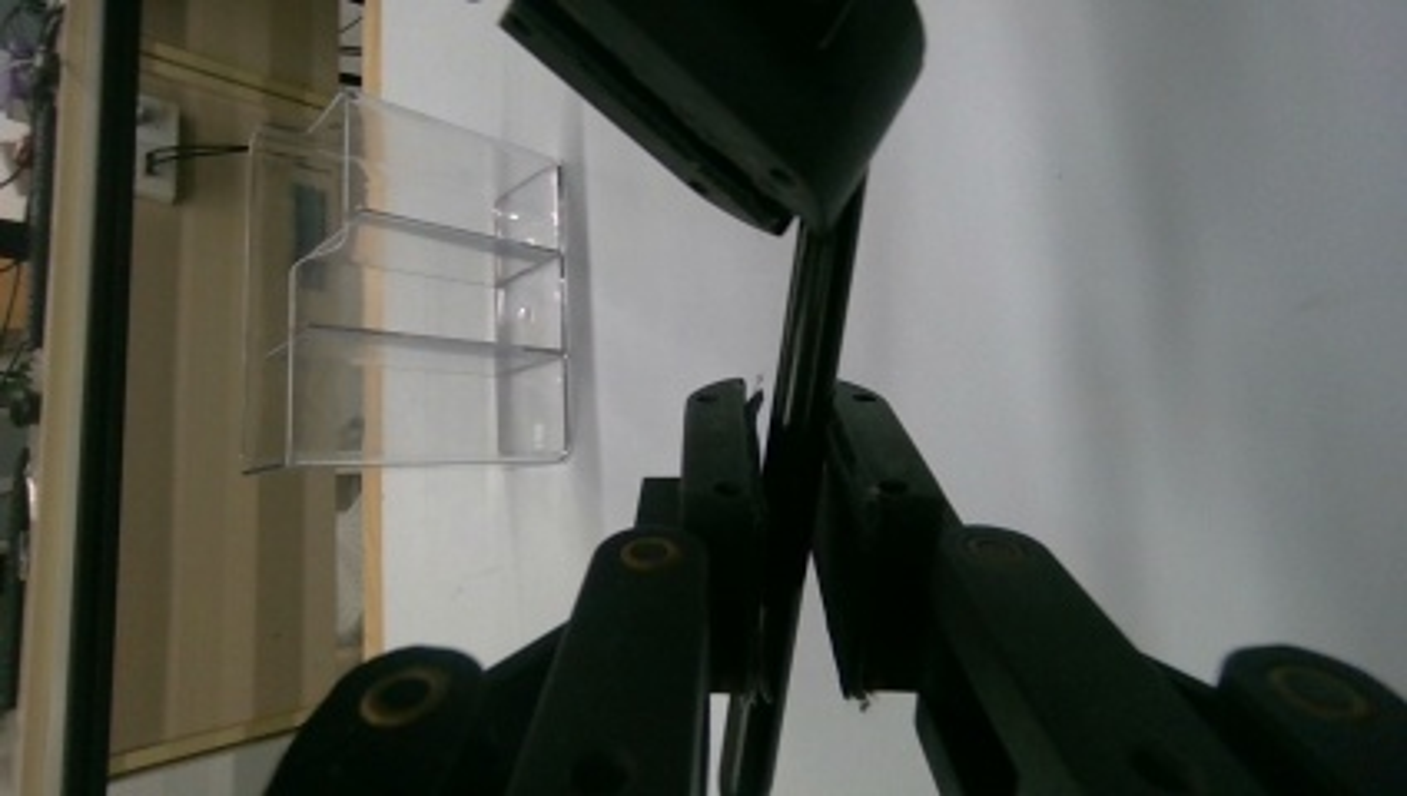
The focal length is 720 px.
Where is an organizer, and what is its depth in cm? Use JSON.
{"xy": [406, 263], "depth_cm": 24.7}
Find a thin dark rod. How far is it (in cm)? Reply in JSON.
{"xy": [814, 333], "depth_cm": 8.0}
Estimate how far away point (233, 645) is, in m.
1.229
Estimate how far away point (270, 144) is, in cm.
27.3
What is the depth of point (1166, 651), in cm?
13.8
